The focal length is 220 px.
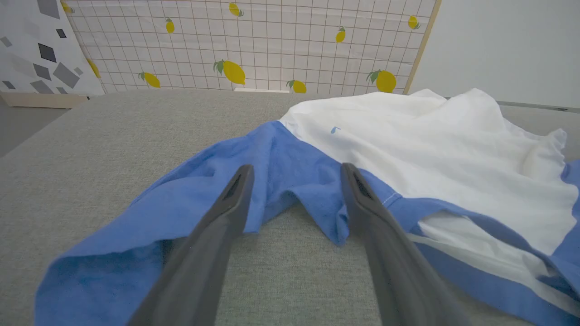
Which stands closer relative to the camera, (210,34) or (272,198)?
(272,198)

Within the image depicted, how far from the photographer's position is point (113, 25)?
28.99 inches

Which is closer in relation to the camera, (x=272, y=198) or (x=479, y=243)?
(x=479, y=243)

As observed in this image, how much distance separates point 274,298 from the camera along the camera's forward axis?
139mm

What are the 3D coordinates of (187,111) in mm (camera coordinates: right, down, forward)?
(-143, -63, 310)

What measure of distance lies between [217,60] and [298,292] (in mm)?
852

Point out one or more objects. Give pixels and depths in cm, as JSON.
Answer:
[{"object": "backdrop", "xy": [272, 45], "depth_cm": 77.6}]

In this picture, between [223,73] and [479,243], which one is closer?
[479,243]

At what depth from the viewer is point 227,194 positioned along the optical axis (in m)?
0.087

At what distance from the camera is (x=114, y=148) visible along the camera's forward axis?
243 mm

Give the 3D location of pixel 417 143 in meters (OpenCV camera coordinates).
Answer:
(0.146, -0.014, 0.248)

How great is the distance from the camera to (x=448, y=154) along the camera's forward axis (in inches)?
9.31

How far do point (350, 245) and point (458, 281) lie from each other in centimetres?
7.1

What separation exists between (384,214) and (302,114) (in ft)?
0.685

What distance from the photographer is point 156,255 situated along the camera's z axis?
0.147 m

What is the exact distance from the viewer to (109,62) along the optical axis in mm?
823

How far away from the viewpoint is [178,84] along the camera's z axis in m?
0.878

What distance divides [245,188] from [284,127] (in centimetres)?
17.1
